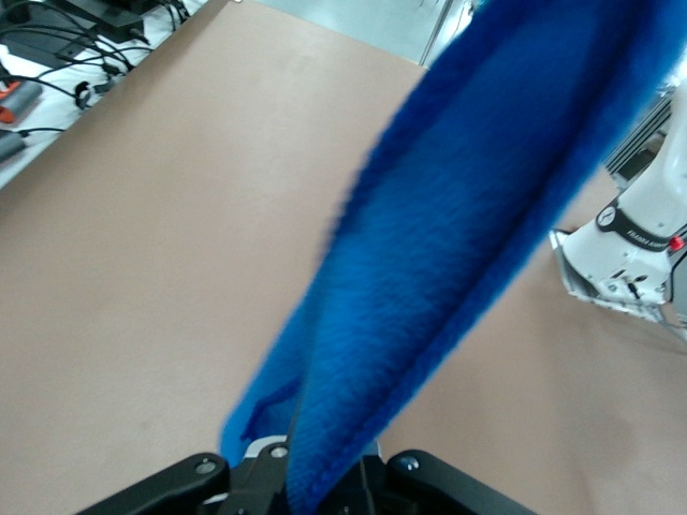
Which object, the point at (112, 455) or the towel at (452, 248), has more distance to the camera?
The point at (112, 455)
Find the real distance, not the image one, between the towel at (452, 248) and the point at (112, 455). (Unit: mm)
446 millimetres
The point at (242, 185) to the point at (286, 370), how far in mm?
572 millimetres
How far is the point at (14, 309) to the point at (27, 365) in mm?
75 millimetres
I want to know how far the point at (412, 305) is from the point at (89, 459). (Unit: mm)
436 millimetres
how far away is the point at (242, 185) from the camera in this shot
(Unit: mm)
717 millimetres
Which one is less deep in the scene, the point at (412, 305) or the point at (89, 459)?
The point at (412, 305)
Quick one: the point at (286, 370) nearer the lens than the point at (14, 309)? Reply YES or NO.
YES
